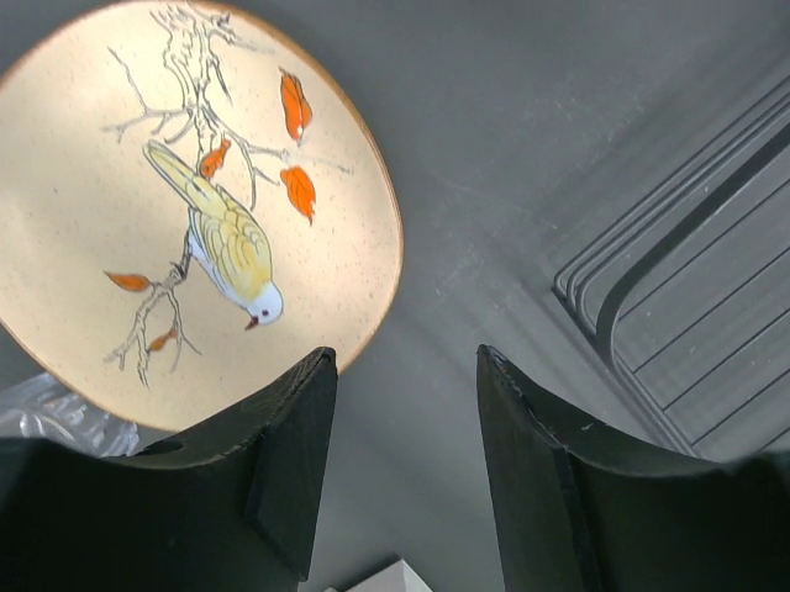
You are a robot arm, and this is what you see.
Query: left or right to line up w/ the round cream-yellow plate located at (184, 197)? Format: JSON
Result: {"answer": "left"}
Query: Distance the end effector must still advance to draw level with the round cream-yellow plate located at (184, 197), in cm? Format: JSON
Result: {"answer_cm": 10.9}
